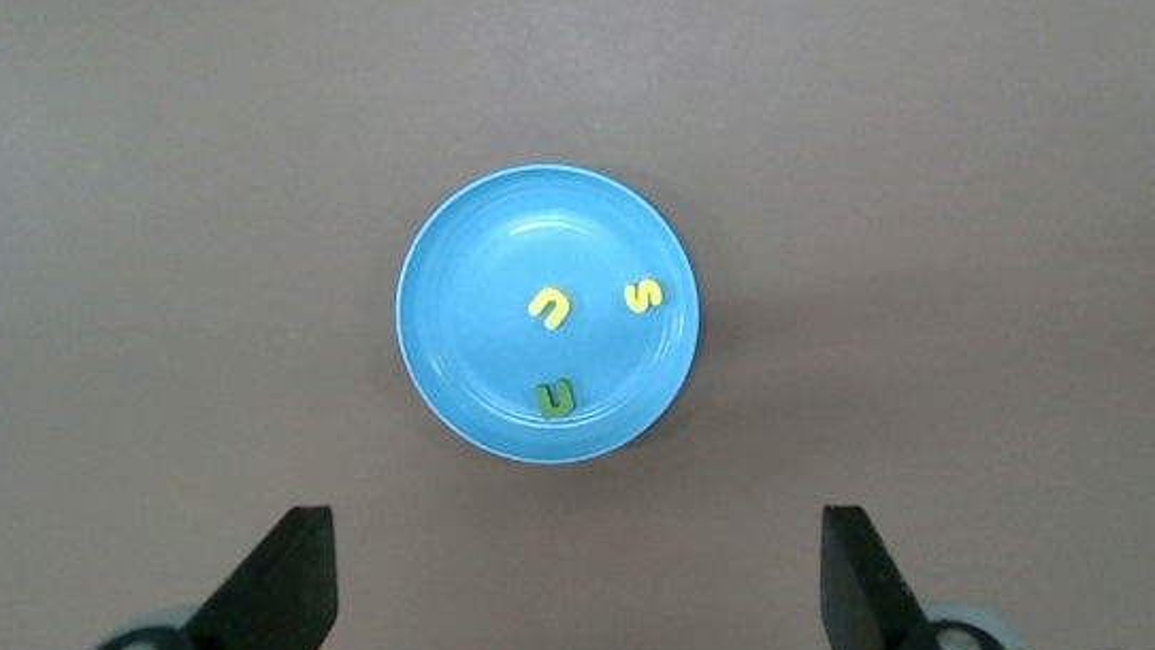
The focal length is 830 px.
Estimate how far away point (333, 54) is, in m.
0.552
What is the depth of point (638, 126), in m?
0.552
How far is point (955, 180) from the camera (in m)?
0.552
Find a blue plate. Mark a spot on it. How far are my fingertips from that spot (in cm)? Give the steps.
Where the fingertips would meet: at (581, 524), depth ≈ 16.4 cm
Blue plate: at (538, 382), depth ≈ 55.6 cm
Ahead = object depth − fingertip depth = 55.6 − 16.4 = 39.2 cm
Right of the fingertips ≈ -5.4 cm
Down from the fingertips ≈ 5.3 cm
Total distance = √(ahead² + right² + down²) = √(39.2² + (-5.4)² + 5.3²) = 39.9 cm
